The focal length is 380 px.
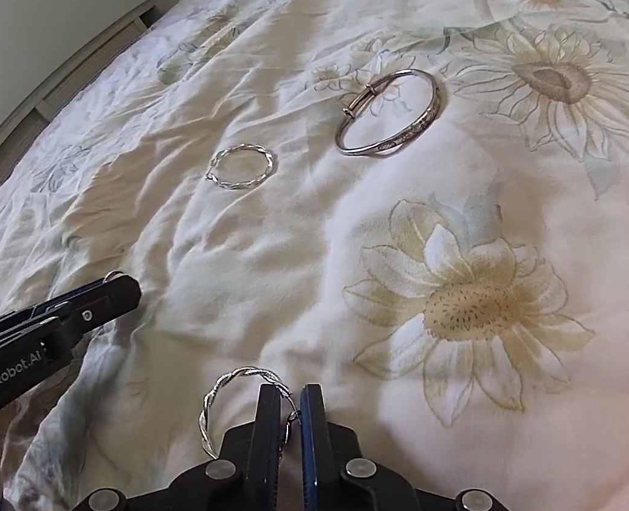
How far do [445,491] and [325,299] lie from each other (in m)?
0.08

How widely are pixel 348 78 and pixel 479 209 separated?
0.506 ft

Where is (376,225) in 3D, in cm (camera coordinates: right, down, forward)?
(2.6, -1.3, 15.5)

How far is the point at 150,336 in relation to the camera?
16.9 cm

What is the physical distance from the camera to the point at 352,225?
16.2 cm

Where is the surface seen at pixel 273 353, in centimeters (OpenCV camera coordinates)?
(-1.6, 3.8, 14.1)

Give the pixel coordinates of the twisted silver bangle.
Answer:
(240, 406)

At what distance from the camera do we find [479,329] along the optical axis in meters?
0.12

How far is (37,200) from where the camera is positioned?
320mm

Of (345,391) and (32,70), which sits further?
(32,70)

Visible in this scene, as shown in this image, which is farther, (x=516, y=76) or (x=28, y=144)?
(x=28, y=144)

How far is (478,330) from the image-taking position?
0.376 feet

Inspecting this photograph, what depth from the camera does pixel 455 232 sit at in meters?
0.14

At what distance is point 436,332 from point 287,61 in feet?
0.87

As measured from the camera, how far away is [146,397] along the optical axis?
0.481ft

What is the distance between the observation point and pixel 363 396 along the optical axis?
117 millimetres

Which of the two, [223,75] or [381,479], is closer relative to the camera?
[381,479]

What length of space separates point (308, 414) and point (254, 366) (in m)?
0.05
